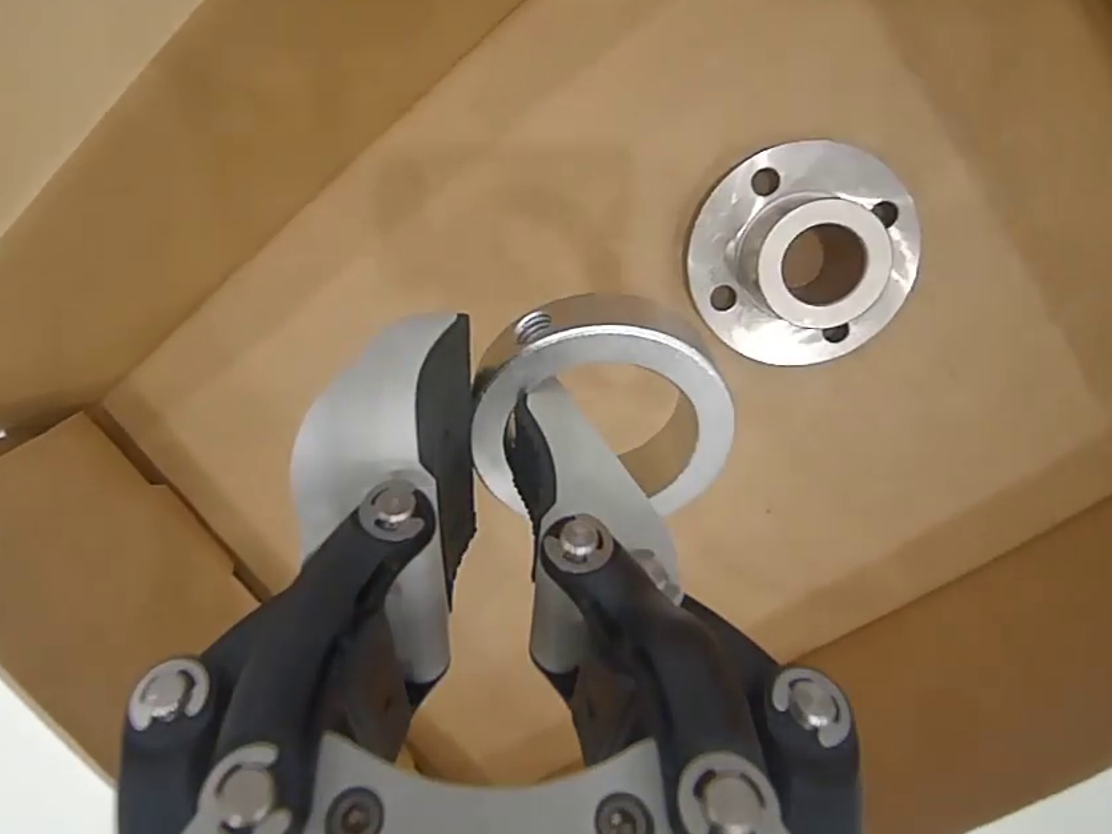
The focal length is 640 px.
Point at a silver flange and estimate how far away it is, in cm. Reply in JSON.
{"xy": [833, 257], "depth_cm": 15.7}
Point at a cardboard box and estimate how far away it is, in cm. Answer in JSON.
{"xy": [228, 23], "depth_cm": 11.7}
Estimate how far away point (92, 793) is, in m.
0.27
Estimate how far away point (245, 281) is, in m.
0.19
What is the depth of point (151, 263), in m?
0.17
